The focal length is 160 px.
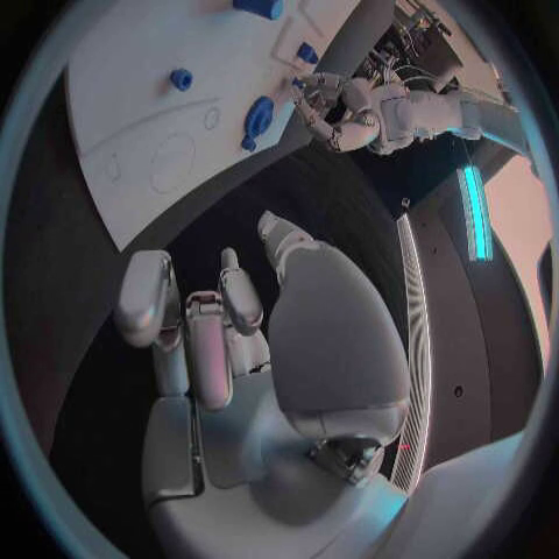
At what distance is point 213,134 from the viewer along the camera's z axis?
153 millimetres

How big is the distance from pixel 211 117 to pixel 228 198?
19.3 cm

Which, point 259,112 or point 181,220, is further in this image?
point 181,220

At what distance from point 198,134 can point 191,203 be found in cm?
12.7

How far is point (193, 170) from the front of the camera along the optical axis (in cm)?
16.8

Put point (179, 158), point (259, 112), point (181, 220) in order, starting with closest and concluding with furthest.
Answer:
point (179, 158)
point (259, 112)
point (181, 220)

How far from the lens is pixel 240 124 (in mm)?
181

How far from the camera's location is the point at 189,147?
13.4cm

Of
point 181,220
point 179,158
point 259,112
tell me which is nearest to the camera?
point 179,158

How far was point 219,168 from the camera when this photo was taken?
0.21 metres

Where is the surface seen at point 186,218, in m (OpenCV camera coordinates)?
(-0.158, -0.087, 0.246)

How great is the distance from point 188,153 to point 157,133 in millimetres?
52

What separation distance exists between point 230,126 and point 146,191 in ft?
0.42

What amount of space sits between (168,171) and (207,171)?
76mm

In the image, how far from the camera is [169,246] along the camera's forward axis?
0.758 ft

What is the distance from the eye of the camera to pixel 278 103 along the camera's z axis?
21.4cm

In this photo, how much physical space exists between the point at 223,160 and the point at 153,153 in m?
0.13

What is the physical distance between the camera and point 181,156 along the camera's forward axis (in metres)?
0.13

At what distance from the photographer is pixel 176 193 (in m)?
0.17

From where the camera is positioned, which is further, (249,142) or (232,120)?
(249,142)

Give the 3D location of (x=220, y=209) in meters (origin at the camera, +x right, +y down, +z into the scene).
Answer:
(-0.114, -0.117, 0.303)

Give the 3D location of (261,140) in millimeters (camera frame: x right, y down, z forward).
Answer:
(-28, -222, 266)
